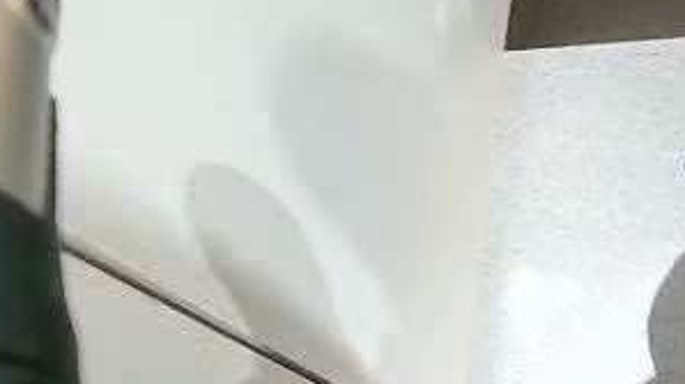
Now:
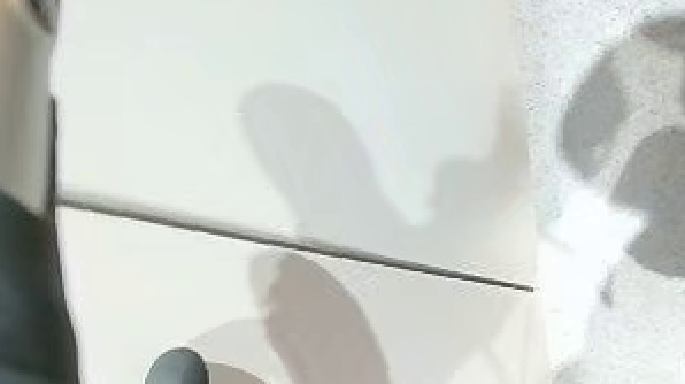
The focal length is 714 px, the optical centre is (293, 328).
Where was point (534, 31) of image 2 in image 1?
[503, 198]
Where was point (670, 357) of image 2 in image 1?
out of view
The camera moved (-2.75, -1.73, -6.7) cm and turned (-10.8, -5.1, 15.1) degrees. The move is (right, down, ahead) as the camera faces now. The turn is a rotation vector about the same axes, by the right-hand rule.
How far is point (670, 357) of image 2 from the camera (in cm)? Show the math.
Match in image 1: out of view, so can't triangulate
Depth by eye ≈ 64.5 cm
